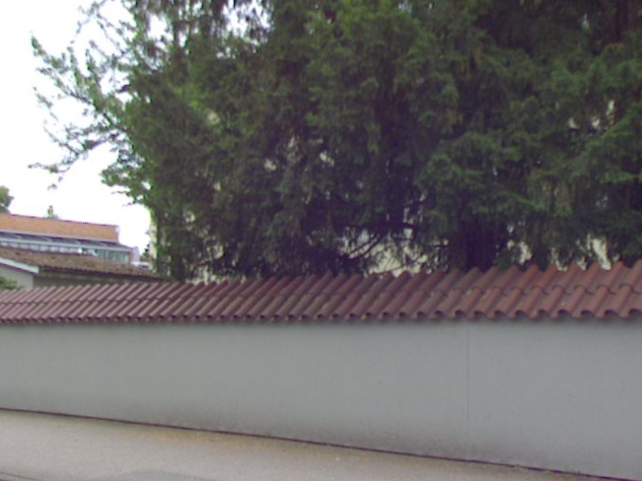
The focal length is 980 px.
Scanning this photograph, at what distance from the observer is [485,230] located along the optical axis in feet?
34.9

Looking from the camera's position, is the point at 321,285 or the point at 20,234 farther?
the point at 20,234

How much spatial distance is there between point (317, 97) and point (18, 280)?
40.7 feet

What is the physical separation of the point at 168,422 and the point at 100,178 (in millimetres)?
15872

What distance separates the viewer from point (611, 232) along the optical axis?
1016cm

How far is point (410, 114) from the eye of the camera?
33.3ft

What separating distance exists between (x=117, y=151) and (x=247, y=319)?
41.8ft

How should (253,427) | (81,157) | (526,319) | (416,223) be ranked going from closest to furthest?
(526,319) → (253,427) → (416,223) → (81,157)

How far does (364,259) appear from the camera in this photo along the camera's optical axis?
1331 cm

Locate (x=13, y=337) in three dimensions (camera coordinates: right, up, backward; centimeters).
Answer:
(-452, -140, -1449)

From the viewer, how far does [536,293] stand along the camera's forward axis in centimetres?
906

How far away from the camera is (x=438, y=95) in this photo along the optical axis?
931cm

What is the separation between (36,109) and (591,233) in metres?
15.7

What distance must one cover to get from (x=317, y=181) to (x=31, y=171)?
1337 centimetres

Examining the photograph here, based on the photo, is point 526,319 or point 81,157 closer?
point 526,319

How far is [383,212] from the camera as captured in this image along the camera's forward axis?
11.0 metres

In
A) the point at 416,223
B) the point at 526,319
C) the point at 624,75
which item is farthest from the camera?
the point at 416,223

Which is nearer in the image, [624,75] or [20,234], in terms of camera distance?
[624,75]

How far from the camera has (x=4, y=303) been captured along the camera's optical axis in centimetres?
1526

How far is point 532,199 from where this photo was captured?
9645mm

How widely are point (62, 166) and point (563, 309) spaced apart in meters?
16.8

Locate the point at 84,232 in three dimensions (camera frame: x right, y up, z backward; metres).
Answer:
(-18.39, 0.61, -77.03)

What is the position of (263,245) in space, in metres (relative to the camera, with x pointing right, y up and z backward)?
(-0.75, -0.07, -13.04)
